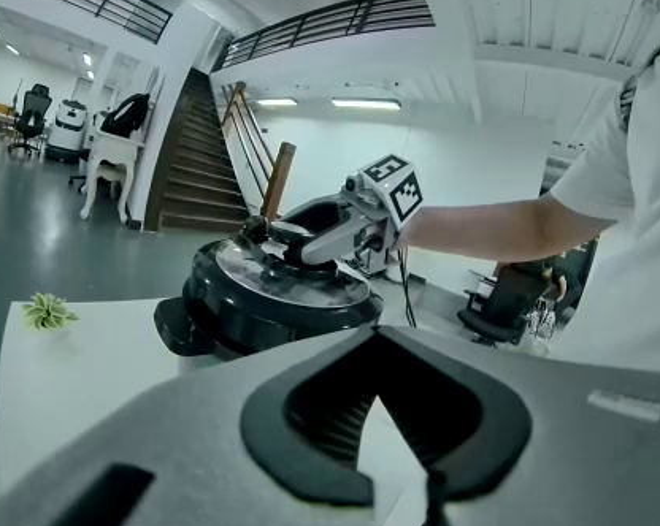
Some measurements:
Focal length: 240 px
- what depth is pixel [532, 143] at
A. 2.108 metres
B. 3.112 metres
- A
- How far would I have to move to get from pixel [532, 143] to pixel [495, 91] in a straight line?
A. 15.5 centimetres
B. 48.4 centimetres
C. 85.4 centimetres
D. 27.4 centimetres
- C
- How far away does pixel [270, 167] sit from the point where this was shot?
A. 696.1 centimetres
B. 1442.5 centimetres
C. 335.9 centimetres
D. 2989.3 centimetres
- C
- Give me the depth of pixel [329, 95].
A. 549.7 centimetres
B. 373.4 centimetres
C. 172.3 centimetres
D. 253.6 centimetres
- B
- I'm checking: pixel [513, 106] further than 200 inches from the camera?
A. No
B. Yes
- A
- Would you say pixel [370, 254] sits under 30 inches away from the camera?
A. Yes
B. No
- A
